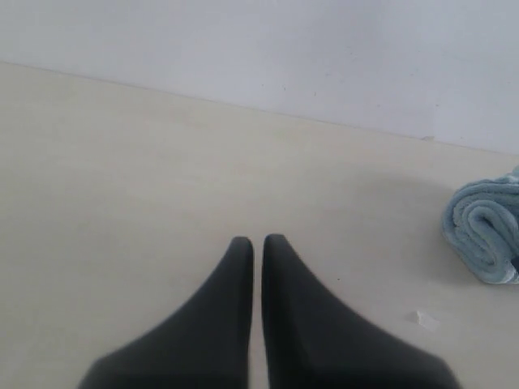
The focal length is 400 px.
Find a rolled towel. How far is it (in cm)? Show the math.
Location: (482, 231)
Endpoints: (480, 181), (480, 279)
Apparent size = 279 - 181 = 98 px
Actual size ~ 9.9 cm
Distance from the camera = focal length * actual size / apparent size = 400 * 9.9 / 98 = 40.4 cm
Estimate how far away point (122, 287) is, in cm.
31.8
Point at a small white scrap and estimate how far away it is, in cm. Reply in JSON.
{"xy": [426, 318], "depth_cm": 35.1}
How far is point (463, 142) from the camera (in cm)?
66.2
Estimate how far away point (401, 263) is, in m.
0.40
